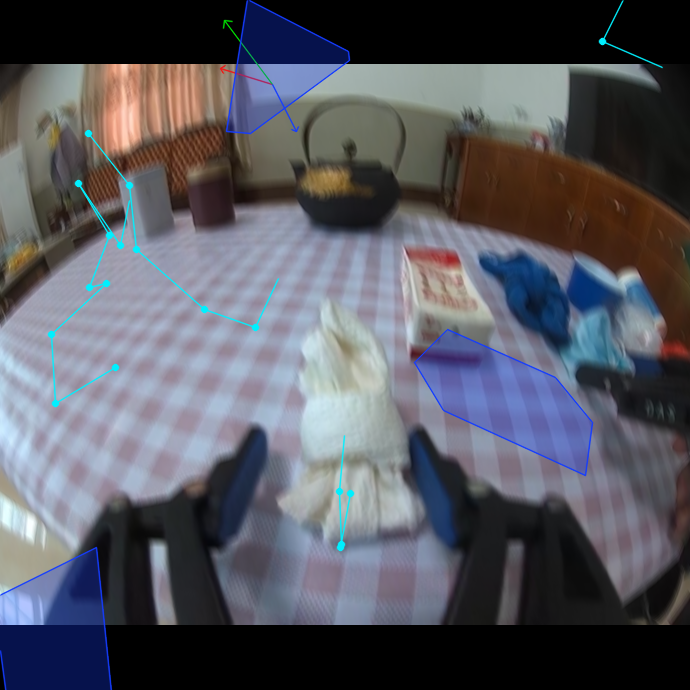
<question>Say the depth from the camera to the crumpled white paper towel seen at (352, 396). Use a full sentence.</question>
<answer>The z-distance from the camera to the crumpled white paper towel seen at (352, 396) is 0.104 meters.</answer>
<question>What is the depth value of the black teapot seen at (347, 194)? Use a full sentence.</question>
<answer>From the lens, the black teapot seen at (347, 194) is about 0.303 meters away.</answer>
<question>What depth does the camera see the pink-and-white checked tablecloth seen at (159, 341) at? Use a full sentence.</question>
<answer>The camera is separated from the pink-and-white checked tablecloth seen at (159, 341) by 0.179 meters.</answer>
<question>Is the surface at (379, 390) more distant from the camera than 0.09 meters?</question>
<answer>Yes.</answer>
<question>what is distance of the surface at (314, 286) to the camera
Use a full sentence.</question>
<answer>In camera coordinates, the surface at (314, 286) has a depth of 0.240 meters.</answer>
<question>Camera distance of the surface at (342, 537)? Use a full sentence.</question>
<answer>Measured from the camera, the surface at (342, 537) is 0.087 meters away.</answer>
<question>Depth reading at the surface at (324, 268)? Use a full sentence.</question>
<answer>Looking through the camera, the surface at (324, 268) is about 0.268 meters away.</answer>
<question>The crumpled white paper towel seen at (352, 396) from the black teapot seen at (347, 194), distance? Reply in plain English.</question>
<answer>Straight-line distance, the crumpled white paper towel seen at (352, 396) to the black teapot seen at (347, 194): 0.281 meters.</answer>
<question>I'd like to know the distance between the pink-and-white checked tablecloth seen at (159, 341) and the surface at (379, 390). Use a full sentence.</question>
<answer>The vector from the pink-and-white checked tablecloth seen at (159, 341) to the surface at (379, 390) has a length of 0.170 meters.</answer>
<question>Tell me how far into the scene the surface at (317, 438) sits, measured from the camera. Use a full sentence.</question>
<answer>Judging by eye, the surface at (317, 438) is 0.101 meters from the camera.</answer>
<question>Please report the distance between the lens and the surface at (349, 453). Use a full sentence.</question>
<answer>The distance between the lens and the surface at (349, 453) is 0.096 meters.</answer>
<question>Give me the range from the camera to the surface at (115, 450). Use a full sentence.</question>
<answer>The estimated depth of the surface at (115, 450) from the camera is 0.109 meters.</answer>
